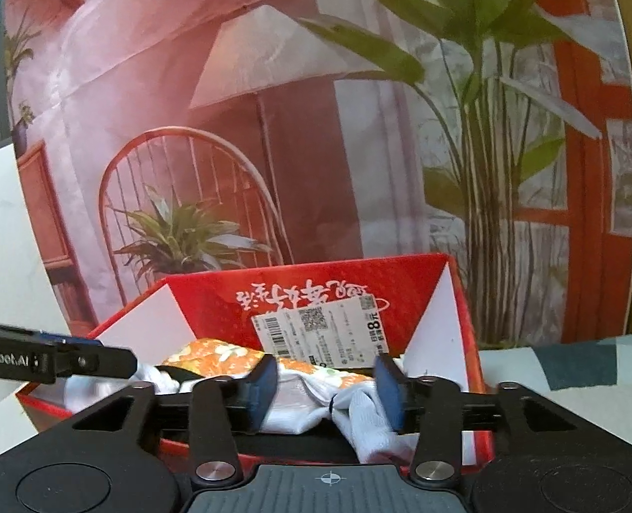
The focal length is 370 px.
The camera is separated from pixel (113, 269) by seven hundred twenty millimetres.
Straight-line distance, pixel (141, 62) to pixel (102, 208): three hundred seven millimetres.
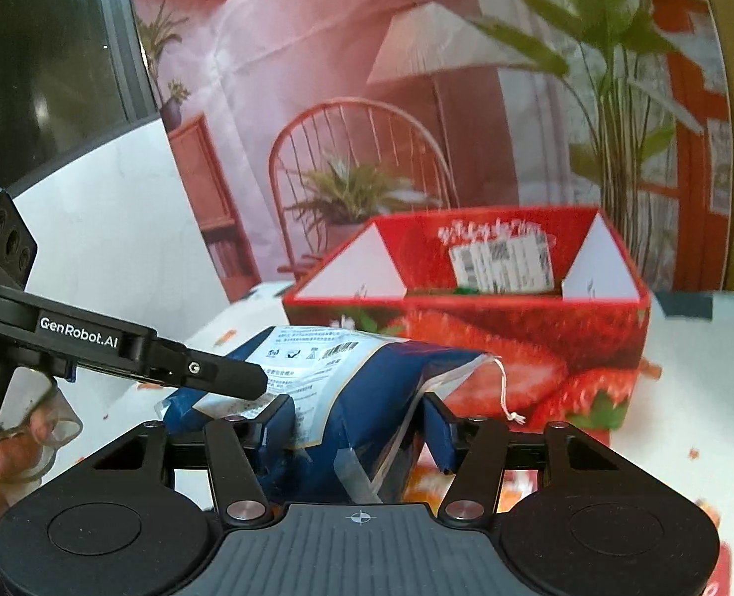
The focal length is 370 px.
The camera is separated from pixel (528, 45) by four hundred thirty-five millimetres.
Straight-line distance, pixel (143, 50) to the printed backdrop seen at (374, 90): seven hundred sixty-eight millimetres.
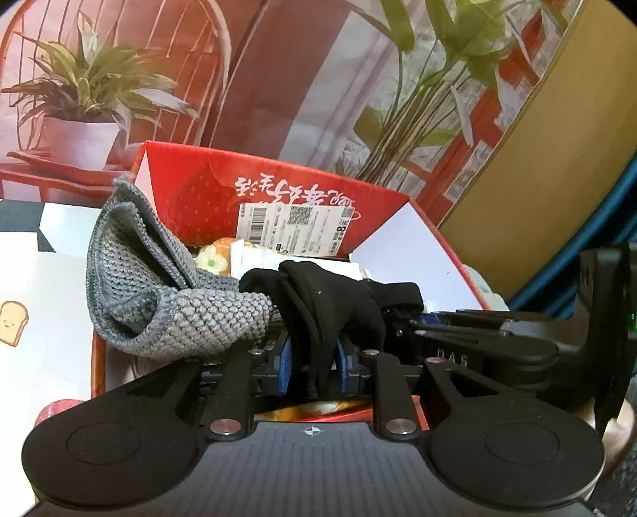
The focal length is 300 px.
The camera is separated from the open red box seen at (279, 198) by two hundred eighty millimetres.
Straight-line distance, the open red box seen at (279, 198) to pixel (186, 116): two hundred seven millimetres.
